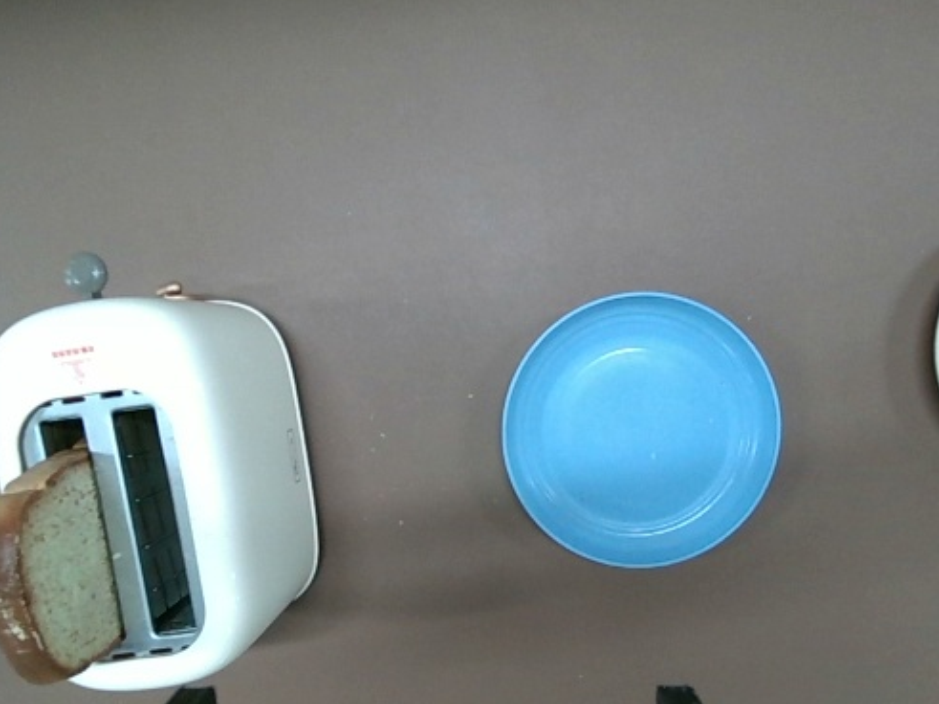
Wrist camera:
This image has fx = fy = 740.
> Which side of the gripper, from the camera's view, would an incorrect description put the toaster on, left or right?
right
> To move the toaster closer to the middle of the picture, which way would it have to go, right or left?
right
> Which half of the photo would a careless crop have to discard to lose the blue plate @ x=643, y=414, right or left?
right
